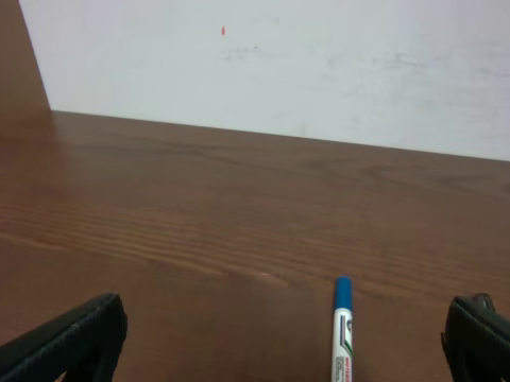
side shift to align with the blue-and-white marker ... Right: 4.3 centimetres.
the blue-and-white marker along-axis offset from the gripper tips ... 10.1 centimetres.
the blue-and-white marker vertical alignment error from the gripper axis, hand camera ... Down: 14.2 centimetres.
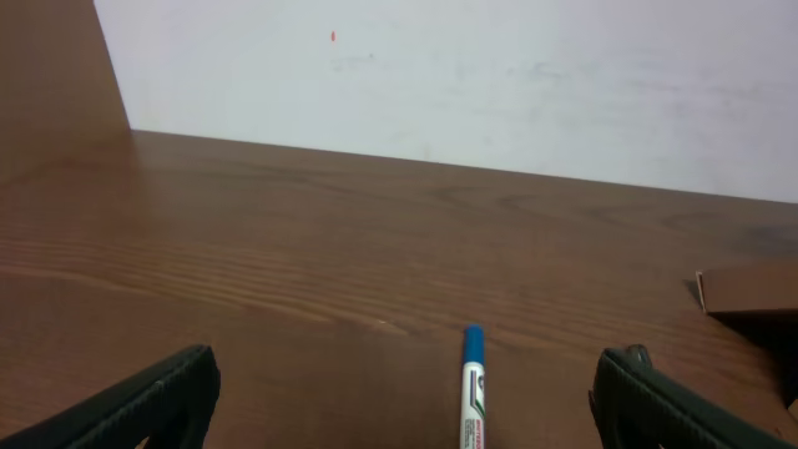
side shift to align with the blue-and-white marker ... Right: 4.4 centimetres.
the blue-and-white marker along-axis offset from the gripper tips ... 10.5 centimetres.
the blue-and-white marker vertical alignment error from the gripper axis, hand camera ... Down: 14.2 centimetres.
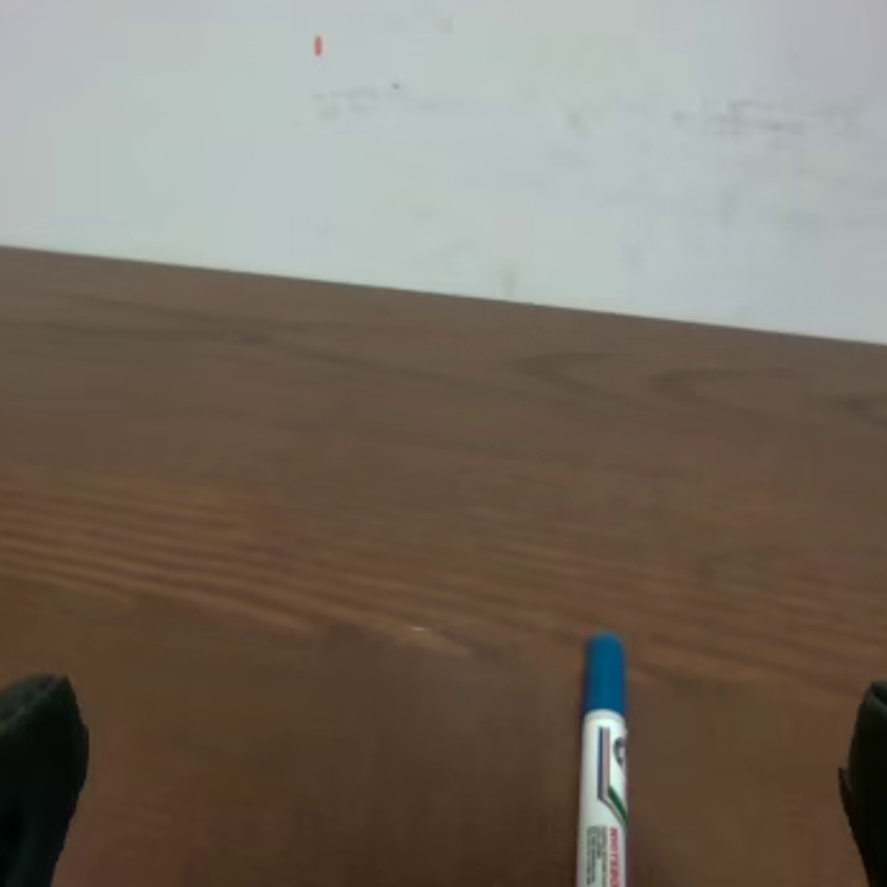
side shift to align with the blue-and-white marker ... Right: 4.4 centimetres.
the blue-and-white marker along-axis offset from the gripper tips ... 10.4 centimetres.
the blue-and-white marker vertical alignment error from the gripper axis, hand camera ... Down: 14.2 centimetres.
